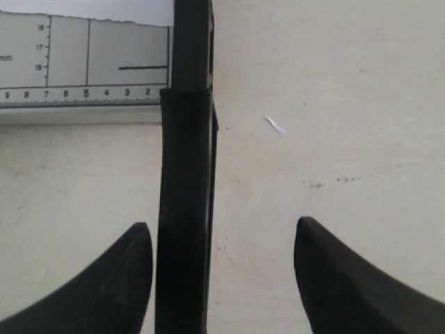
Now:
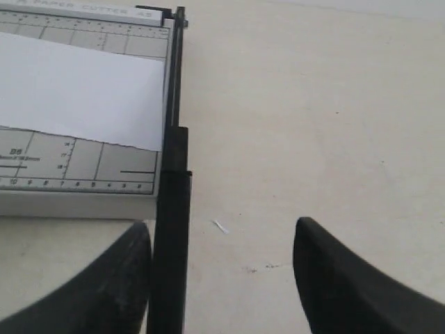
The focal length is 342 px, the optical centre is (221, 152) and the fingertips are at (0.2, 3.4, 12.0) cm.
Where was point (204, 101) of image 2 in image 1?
out of view
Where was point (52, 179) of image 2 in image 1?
[33, 89]
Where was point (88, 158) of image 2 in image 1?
[73, 49]
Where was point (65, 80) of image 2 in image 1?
out of view
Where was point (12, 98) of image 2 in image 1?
out of view
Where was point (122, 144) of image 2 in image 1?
[116, 19]
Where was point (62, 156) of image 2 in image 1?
[39, 49]
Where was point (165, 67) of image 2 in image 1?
out of view
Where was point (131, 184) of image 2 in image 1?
[137, 89]
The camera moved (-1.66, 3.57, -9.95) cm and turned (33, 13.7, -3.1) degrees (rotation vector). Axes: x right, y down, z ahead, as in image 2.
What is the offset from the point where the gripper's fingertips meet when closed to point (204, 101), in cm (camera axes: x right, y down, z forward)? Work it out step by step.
In image 1: out of view, so can't triangulate
Depth ~ 36.7 cm
Right of the camera = (x - centre x) * depth / focal length = (204 - 221) * 36.7 / 342 = -1.8 cm
Down from the camera = (y - centre y) * depth / focal length = (101 - 152) * 36.7 / 342 = -5.5 cm
From the fingertips = (right, down, depth) - fingertips = (-1.8, -5.5, 36.7) - (0.2, 3.4, 12.0) = (-2.0, -8.9, 24.7) cm
Would closing now pinch that exact spot? no
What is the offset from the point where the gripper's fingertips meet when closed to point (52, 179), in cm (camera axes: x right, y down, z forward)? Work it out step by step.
In image 1: (33, 89)
Lens distortion: small
Without the rotation = (33, 89) rotated by (-33, -13.7, 3.1) degrees = (-112, 287)
Parallax in x = -112 - 52 = -164 px
Pixels from centre = -112 - 221 = -333 px
Depth = (focal length * move right - pixels from centre * move ahead) / parallax = (342 * (-1.66) - (-333) * (-9.95)) / (-164) = (-567.72 - 3313.35) / (-164) = -3881.07 / (-164) = 23.7 cm
Right of the camera = (x - centre x) * depth / focal length = (52 - 221) * 23.7 / 342 = -11.7 cm
Down from the camera = (y - centre y) * depth / focal length = (179 - 152) * 23.7 / 342 = 1.9 cm
From the fingertips = (right, down, depth) - fingertips = (-11.7, 1.9, 23.7) - (0.2, 3.4, 12.0) = (-11.9, -1.5, 11.7) cm
Would closing now pinch that exact spot? no
